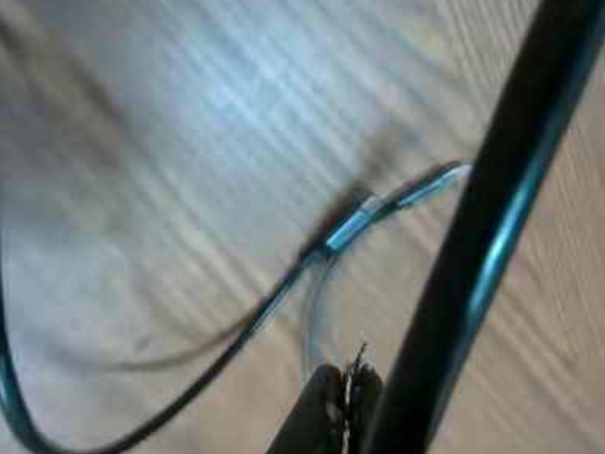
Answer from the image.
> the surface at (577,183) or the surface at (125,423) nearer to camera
The surface at (125,423) is closer.
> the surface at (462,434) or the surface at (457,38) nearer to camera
The surface at (457,38) is closer.
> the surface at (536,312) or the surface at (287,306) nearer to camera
The surface at (287,306) is closer.
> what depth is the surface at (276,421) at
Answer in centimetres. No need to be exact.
26cm, roughly.
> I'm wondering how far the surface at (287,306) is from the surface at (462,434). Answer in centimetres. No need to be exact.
roughly 17cm
